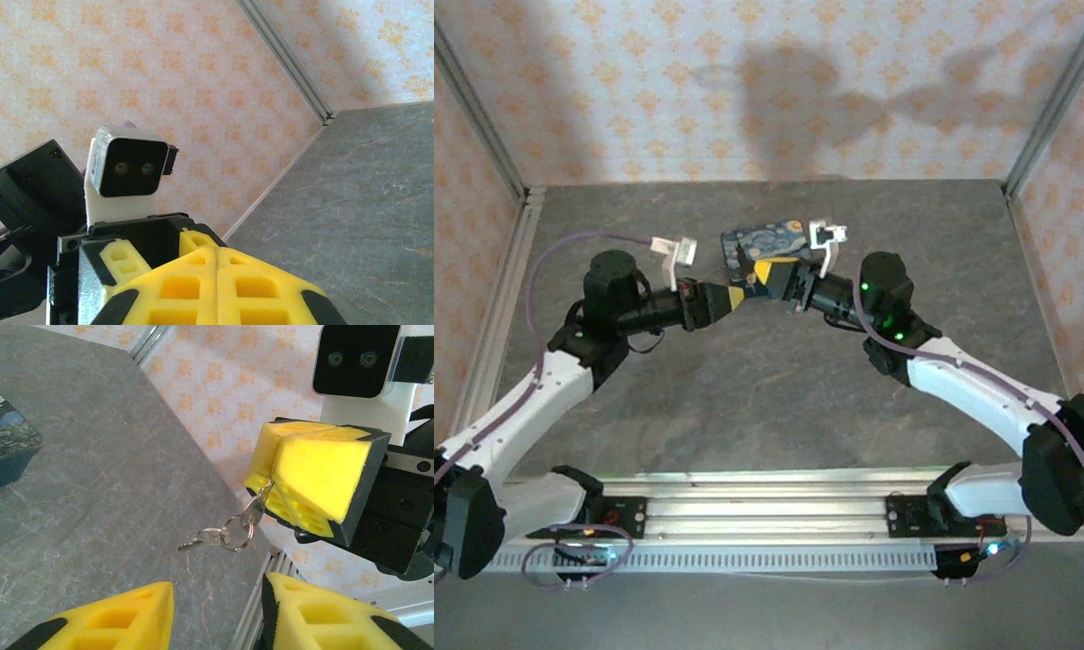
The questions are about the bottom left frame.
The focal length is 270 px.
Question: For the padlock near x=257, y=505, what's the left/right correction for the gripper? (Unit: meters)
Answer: 0.015 meters to the right

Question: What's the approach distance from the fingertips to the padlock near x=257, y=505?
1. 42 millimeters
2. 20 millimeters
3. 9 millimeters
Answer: 2. 20 millimeters

